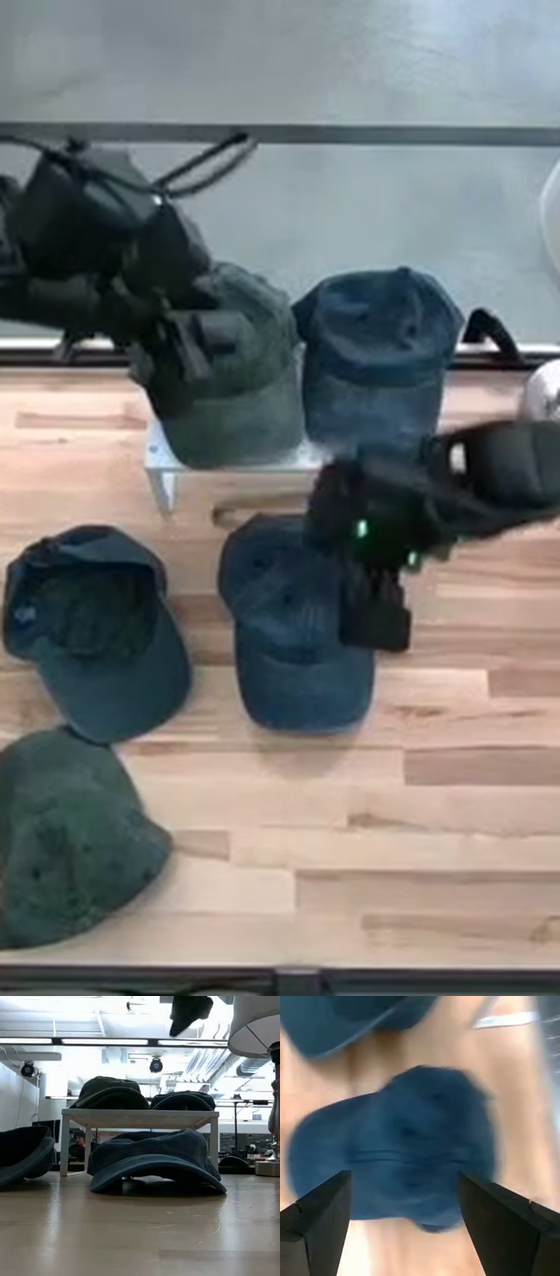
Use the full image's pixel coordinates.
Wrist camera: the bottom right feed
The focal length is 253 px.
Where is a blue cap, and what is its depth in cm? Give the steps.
Pixel: (395, 1148)
Edges: (296, 1127), (495, 1158)
Apparent size = √((495 − 296)² + (1158 − 1127)²) = 201 px
True size ≈ 24.1 cm
Distance = focal length × true size / apparent size = 253 × 24.1 / 201 = 30.3 cm
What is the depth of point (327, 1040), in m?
0.32
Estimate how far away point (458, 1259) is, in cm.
32.6
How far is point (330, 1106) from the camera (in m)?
0.34
